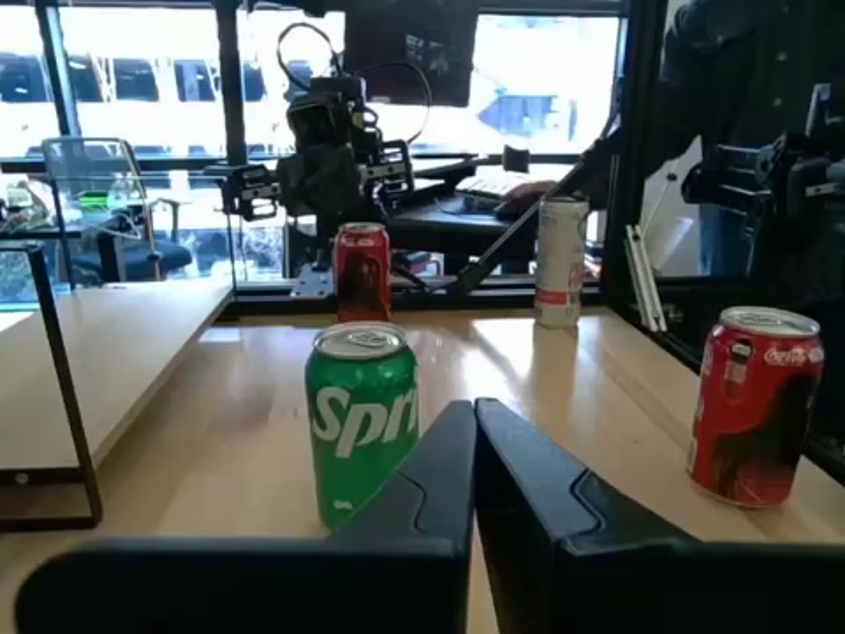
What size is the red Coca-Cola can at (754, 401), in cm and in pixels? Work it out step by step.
Actual size ≈ 12.8 cm
Edge pixels: (735, 502), (773, 308)
Apparent size = √((773 − 735)² + (502 − 308)²) = 198 px
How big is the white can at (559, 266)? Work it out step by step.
Actual size ≈ 15.7 cm
Edge pixels: (555, 327), (565, 197)
Apparent size = √((565 − 555)² + (327 − 197)²) = 130 px
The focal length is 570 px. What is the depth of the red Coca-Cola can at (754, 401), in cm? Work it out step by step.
Depth = focal length × actual size ÷ apparent size = 570 × 12.8 ÷ 198 = 36.8 cm
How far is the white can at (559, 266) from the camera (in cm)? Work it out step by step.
Depth = focal length × actual size ÷ apparent size = 570 × 15.7 ÷ 130 = 68.8 cm
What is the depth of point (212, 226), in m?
3.114
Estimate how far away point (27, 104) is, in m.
3.038
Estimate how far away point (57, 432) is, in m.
0.379
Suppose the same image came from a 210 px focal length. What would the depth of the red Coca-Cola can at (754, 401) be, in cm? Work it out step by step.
Depth = focal length × actual size ÷ apparent size = 210 × 12.8 ÷ 198 = 13.6 cm
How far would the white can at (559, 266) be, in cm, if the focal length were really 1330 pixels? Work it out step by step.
Depth = focal length × actual size ÷ apparent size = 1330 × 15.7 ÷ 130 = 160.6 cm
